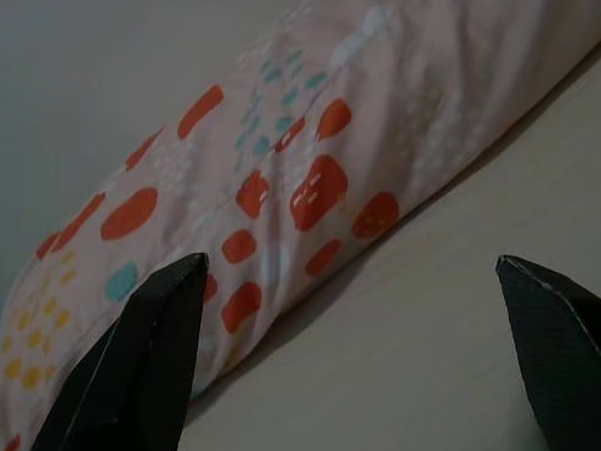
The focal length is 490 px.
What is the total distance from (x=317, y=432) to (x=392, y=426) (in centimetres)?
5.2

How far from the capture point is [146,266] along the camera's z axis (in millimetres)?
349

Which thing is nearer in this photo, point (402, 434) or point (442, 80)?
point (402, 434)

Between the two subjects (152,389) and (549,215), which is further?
(549,215)

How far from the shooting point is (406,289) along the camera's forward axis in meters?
0.29

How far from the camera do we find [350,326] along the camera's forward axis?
1.003 feet

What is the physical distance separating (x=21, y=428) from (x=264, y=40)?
0.37 m

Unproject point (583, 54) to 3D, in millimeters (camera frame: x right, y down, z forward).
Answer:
(168, -102, 285)

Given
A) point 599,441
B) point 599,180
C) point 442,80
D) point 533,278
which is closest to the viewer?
point 599,441

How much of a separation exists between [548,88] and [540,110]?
15mm

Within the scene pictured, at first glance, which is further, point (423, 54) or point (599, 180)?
point (423, 54)

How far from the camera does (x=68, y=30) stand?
90.9cm

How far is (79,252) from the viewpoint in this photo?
0.42m

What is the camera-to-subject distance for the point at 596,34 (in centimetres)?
28.1

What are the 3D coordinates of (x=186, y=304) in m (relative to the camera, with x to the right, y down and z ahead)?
(-0.022, 0.015, 0.097)

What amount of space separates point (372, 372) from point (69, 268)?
27.1cm

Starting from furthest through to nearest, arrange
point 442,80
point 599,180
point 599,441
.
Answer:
1. point 442,80
2. point 599,180
3. point 599,441

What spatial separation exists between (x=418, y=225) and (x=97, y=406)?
0.870ft

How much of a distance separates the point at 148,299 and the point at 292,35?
360 millimetres

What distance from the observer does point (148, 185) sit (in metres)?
0.42

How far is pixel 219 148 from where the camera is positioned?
1.231 feet

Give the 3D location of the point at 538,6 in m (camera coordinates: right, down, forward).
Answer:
(0.134, -0.123, 0.270)

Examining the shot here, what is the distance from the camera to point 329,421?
274 mm
